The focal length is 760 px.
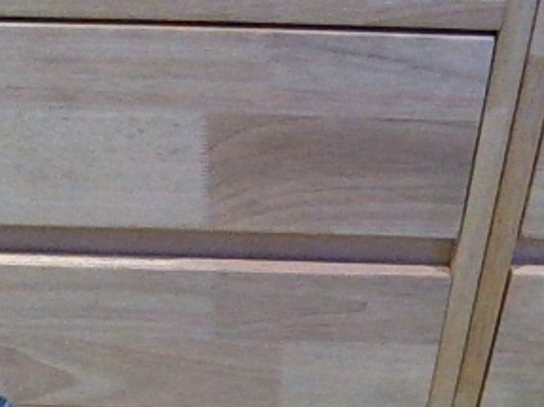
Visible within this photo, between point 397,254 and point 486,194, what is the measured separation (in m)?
0.07

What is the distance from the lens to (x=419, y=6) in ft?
1.39

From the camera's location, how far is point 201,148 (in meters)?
0.46

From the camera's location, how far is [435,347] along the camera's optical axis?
1.734 feet

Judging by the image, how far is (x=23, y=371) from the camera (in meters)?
0.54

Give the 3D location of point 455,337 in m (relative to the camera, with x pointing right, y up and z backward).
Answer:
(0.127, -0.094, -0.523)

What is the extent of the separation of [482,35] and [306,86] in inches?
3.98

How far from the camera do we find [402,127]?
0.45 meters

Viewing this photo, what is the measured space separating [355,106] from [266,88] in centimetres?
5.3

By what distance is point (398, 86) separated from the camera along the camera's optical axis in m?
0.44

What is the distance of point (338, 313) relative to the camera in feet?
1.69

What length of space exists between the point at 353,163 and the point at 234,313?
13.4cm

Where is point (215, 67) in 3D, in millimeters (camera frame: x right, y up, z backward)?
(-32, 76, -436)

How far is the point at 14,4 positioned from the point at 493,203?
0.999ft

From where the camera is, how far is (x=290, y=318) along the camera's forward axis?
0.52 metres

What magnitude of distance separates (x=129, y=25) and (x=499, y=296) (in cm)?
29.3

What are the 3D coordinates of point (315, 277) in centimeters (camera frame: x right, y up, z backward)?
(2.9, -5.0, -50.1)

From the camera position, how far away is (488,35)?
1.419 feet
